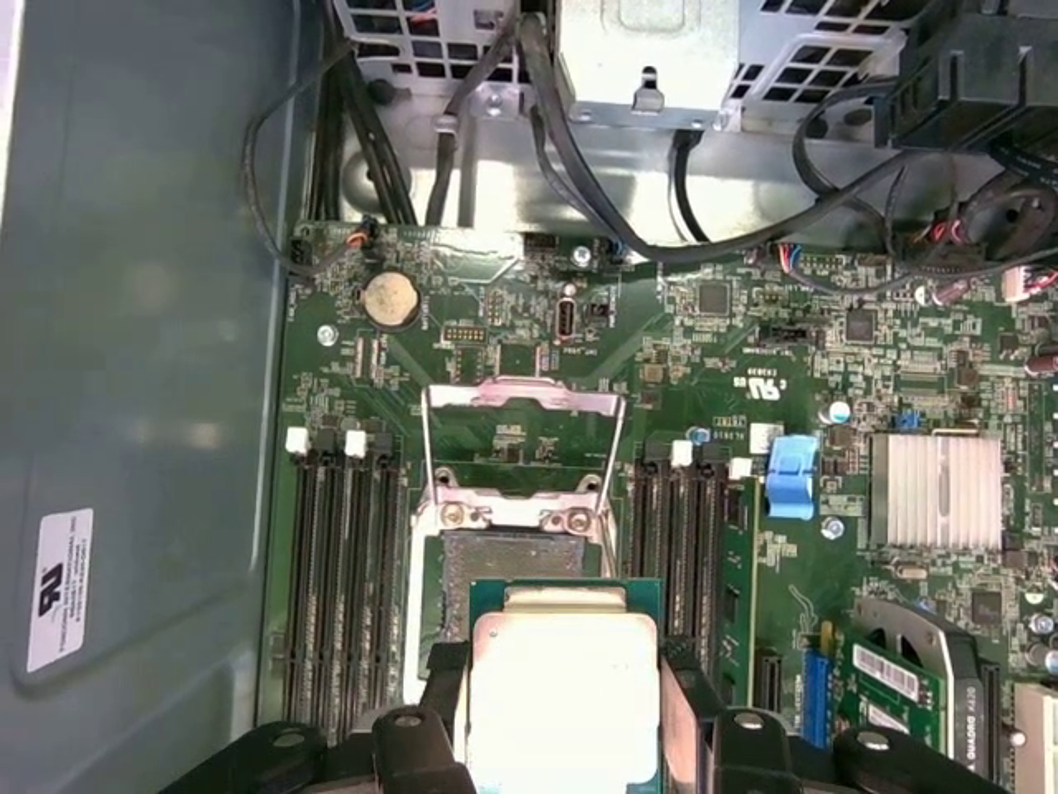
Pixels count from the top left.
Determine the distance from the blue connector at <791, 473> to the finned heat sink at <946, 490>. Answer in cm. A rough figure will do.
6 cm
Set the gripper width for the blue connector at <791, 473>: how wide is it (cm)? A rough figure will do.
2 cm
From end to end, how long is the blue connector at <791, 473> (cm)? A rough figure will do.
3 cm
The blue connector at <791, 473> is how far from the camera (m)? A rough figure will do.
0.25 m
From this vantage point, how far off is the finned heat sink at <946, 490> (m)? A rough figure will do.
0.24 m
